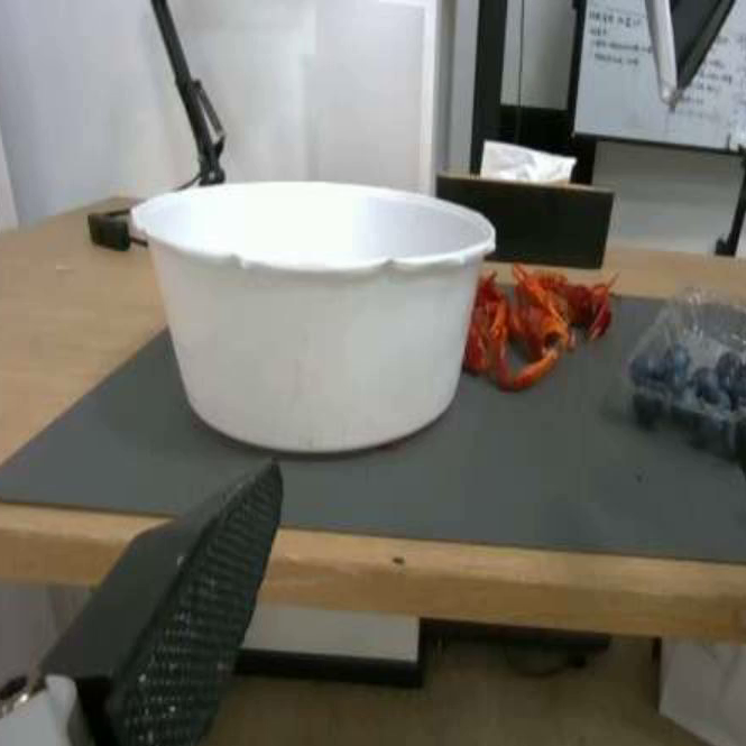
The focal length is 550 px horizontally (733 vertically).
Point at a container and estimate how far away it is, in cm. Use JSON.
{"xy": [320, 298], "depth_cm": 27.6}
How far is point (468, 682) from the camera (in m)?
1.226
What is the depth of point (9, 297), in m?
0.493
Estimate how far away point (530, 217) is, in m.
0.704
